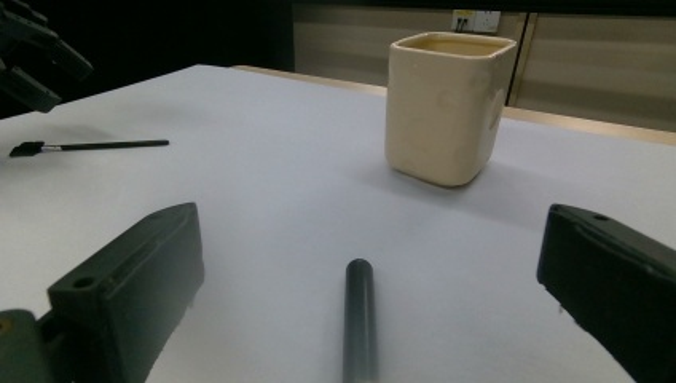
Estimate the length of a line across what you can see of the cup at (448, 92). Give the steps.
Physical size ≈ 13.3 cm
Opposite edges: (440, 184), (454, 34)
Size in pixels = √((454 - 440)² + (184 - 34)²) = 151 px
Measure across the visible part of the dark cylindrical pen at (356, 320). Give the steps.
Physical size ≈ 1.5 cm
Opposite edges: (345, 320), (373, 320)
Size in pixels = 373 - 345 = 28 px
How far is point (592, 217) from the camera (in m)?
0.080
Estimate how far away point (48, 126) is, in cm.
44.1
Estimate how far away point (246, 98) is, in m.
0.510
